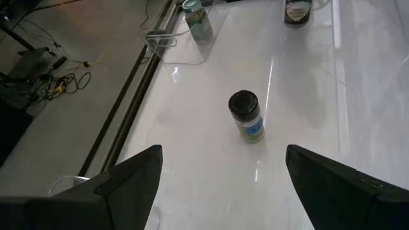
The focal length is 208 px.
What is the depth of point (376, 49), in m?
0.399
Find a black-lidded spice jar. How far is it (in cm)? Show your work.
Location: (246, 115)
Edge pixels: (234, 120), (260, 111)
Apparent span = √((260 − 234)² + (120 − 111)²) = 28 px
True span ≈ 4.0 cm
Depth = focal length × true span / apparent span = 208 × 4.0 / 28 = 29.7 cm
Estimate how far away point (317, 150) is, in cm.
34.1
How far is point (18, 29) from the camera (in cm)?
359.7
